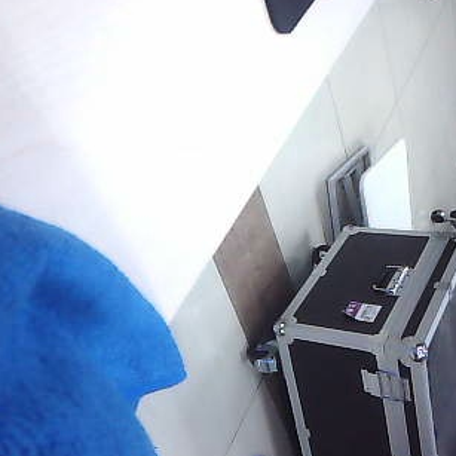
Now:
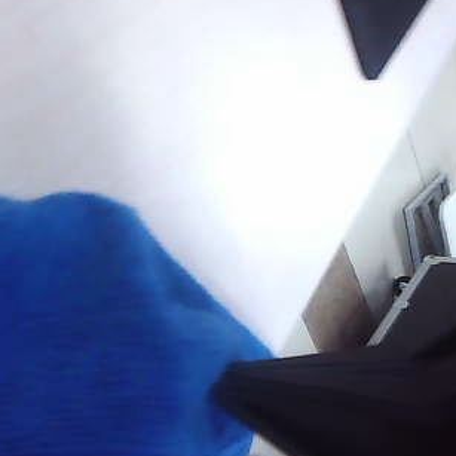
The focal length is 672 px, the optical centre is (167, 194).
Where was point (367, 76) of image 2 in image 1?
[279, 29]
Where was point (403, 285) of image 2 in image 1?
[322, 254]
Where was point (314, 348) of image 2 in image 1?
[233, 312]
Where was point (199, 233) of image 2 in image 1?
[80, 190]
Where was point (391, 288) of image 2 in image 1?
[311, 257]
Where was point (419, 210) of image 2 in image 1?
[341, 181]
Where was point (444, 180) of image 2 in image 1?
[366, 153]
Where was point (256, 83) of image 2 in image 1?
[152, 29]
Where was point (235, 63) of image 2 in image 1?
[128, 4]
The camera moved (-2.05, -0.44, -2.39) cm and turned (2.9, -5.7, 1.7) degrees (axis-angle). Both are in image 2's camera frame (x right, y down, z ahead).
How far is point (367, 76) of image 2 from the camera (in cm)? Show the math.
Match in image 1: (279, 29)
Lens distortion: small
Corrected for the turn = (279, 29) rotated by (-2.9, 5.7, -1.7) degrees = (343, 57)
Parallax in x = 343 - 367 = -24 px
Pixels from centre = 343 - 167 = 176 px
Depth = (focal length · move right - pixels from centre · move ahead) / parallax = (672 · (-2.05) - 176 · (-2.39)) / (-24) = (-1377.6 - (-420.64)) / (-24) = -956.96 / (-24) = 39.9 cm
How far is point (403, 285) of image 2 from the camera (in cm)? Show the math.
Match in image 1: (322, 254)
Lens distortion: small
Corrected for the turn = (322, 254) rotated by (-2.9, 5.7, -1.7) degrees = (398, 285)
Parallax in x = 398 - 403 = -5 px, too small to triangulate
Depth ≈ 220.1 cm
